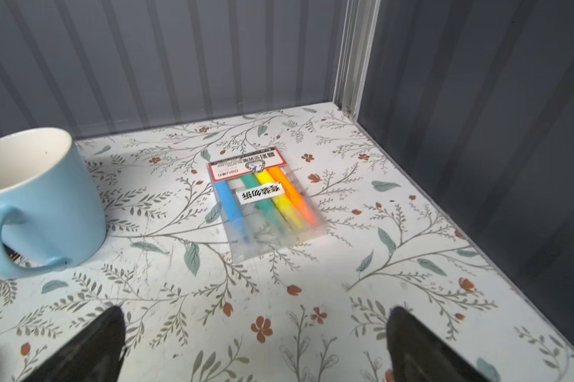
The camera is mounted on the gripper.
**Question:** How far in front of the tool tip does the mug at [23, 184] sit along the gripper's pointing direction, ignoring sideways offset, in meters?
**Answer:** 0.097m

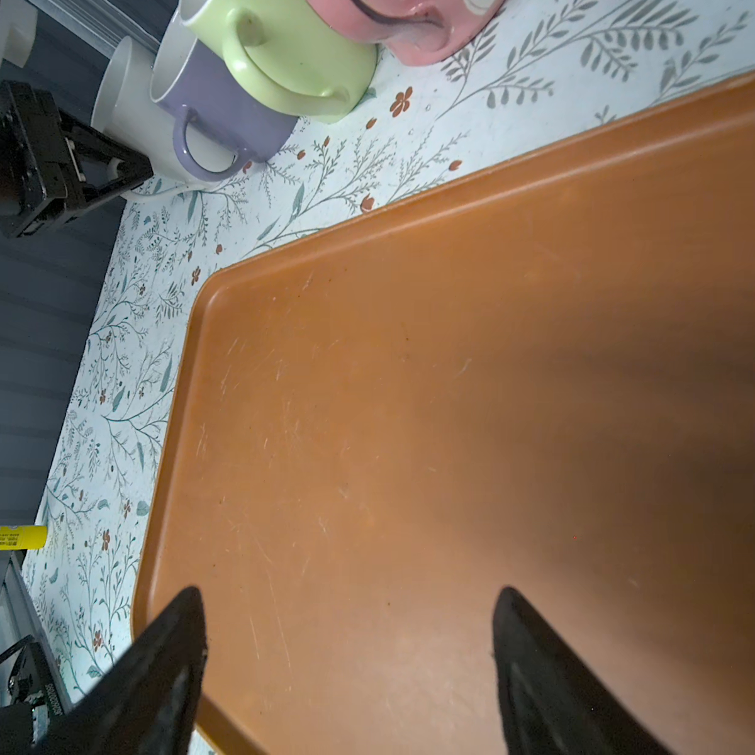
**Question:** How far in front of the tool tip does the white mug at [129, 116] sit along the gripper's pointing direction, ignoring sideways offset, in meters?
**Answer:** 0.311m

